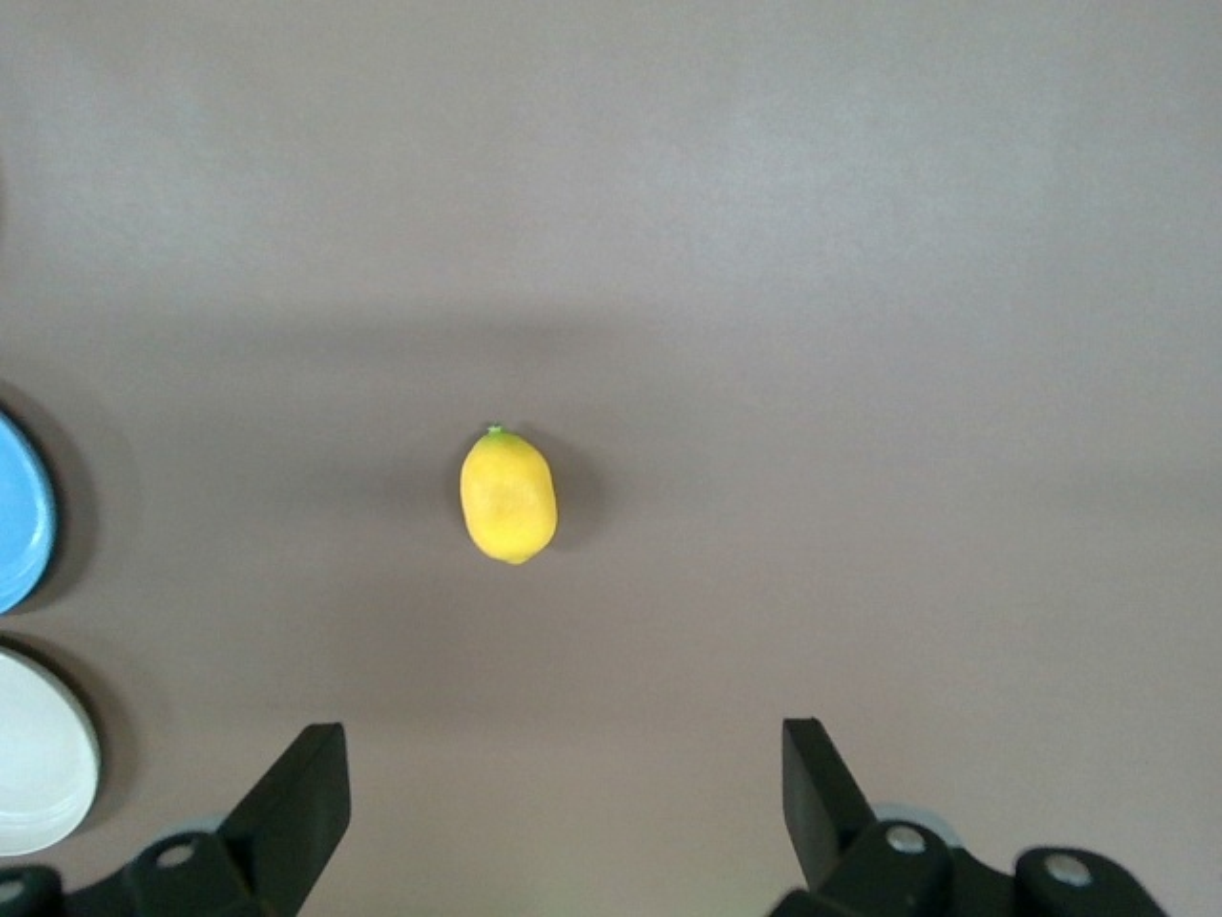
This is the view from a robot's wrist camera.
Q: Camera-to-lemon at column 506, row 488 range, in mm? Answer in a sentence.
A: Seen from the camera, the lemon at column 506, row 488 lies at a depth of 464 mm.
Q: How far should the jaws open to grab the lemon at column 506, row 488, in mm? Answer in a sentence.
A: The physical width of the lemon at column 506, row 488 comes out to 57 mm.
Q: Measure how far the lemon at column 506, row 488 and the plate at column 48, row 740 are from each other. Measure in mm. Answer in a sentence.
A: The lemon at column 506, row 488 and the plate at column 48, row 740 sit about 453 mm from each other.
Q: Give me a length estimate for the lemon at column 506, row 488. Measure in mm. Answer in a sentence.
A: Physically, the lemon at column 506, row 488 is about 90 mm in length.
